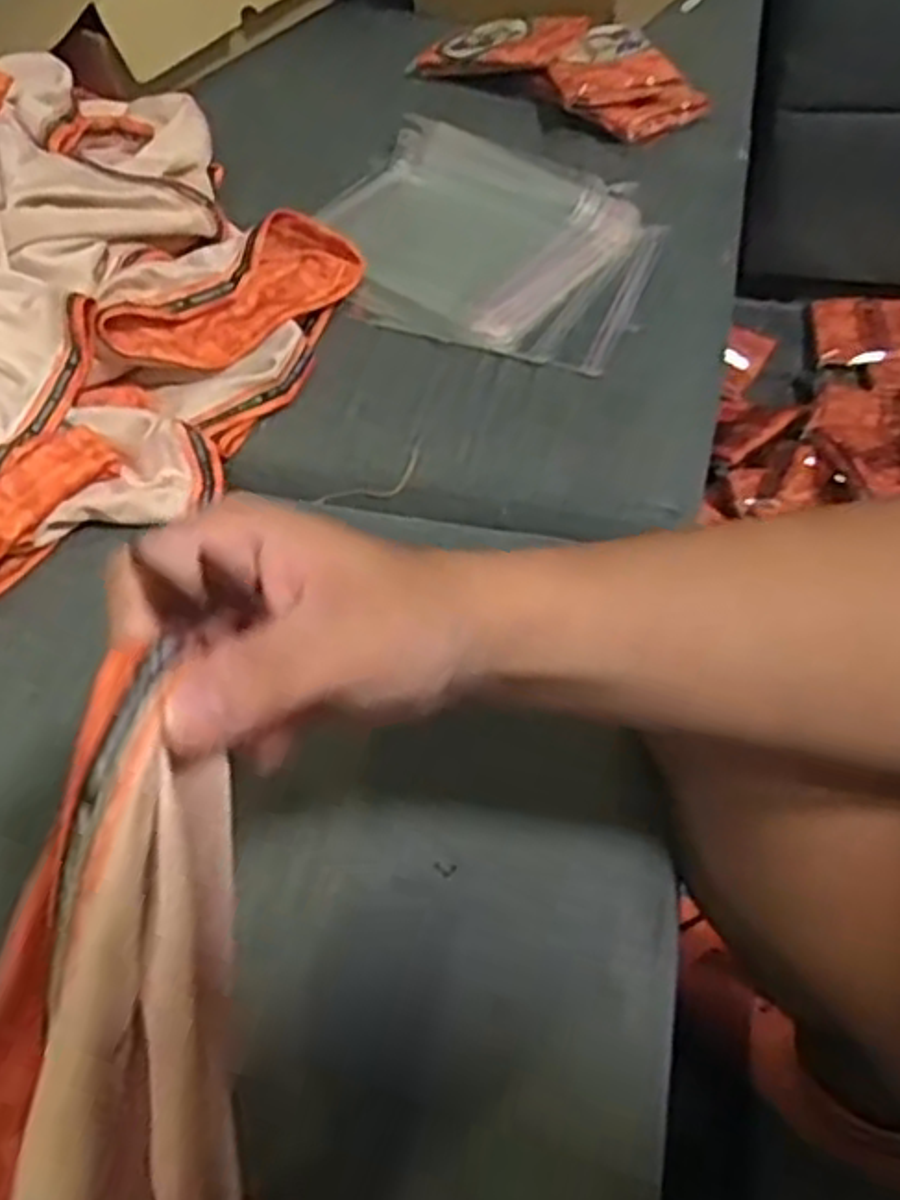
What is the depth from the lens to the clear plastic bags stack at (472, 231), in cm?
74.0
